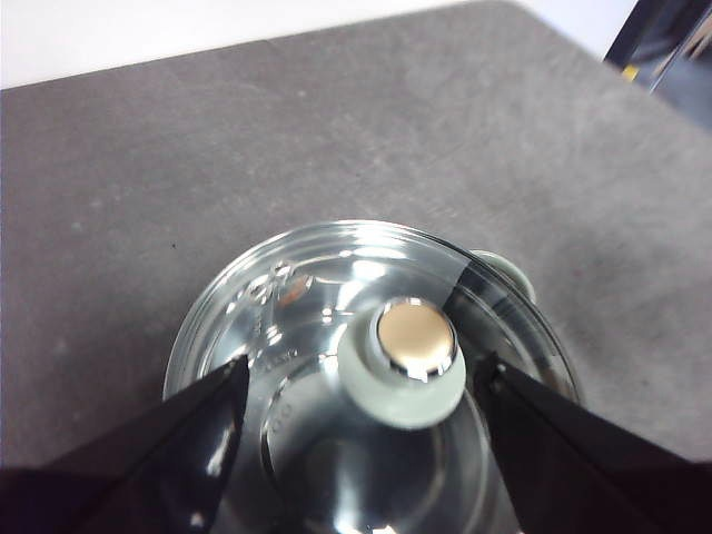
- teleop check: sideways distance from claw to the lid at pixel (x=362, y=322)? Answer in m. Number only. Use signs: + is right.
= -0.001
- Suppose you drive the end effector forward by 0.25 m. Would you still come up short of the lid at pixel (x=362, y=322)? True or false?
= false
